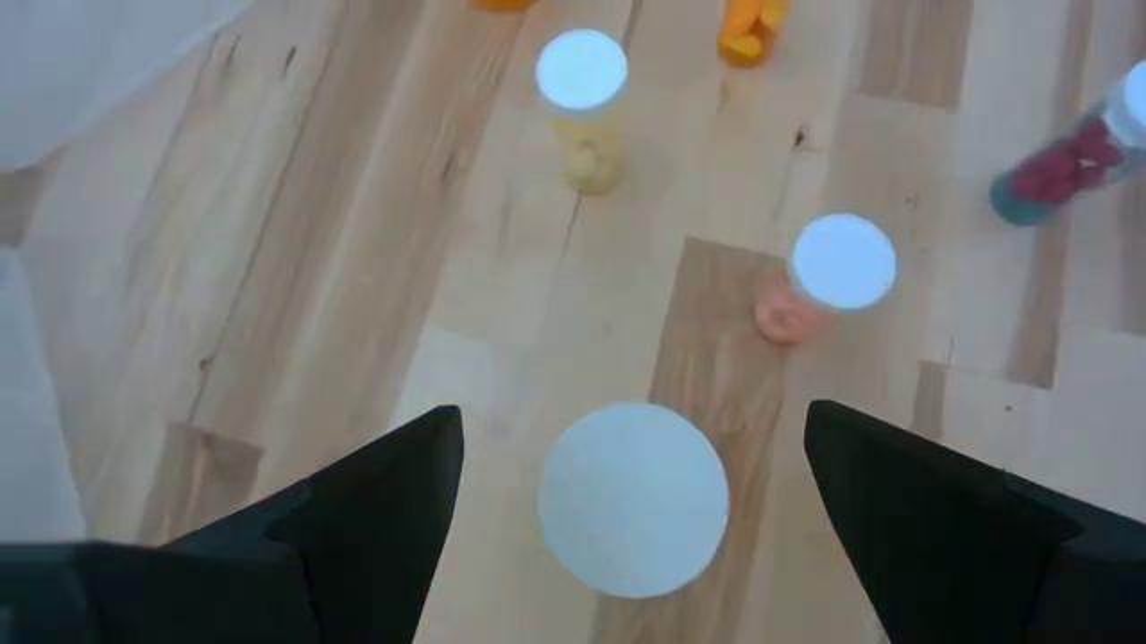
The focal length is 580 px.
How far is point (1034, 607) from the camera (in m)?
0.058
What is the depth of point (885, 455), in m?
0.081
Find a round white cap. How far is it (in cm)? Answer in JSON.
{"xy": [634, 483], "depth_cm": 13.8}
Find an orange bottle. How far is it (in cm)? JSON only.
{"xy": [742, 54], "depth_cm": 22.7}
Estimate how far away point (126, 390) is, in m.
0.221
